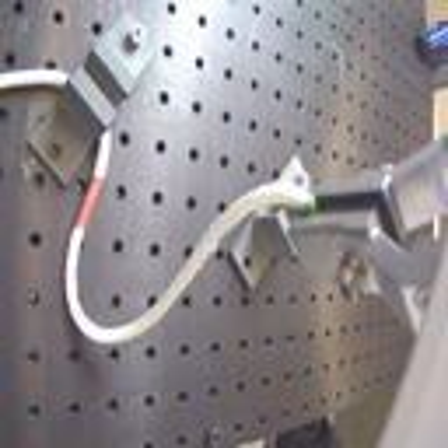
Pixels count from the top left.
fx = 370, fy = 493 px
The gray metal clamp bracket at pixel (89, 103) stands 28 mm high.
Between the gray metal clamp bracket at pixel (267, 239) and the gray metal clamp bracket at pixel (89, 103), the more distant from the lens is the gray metal clamp bracket at pixel (267, 239).
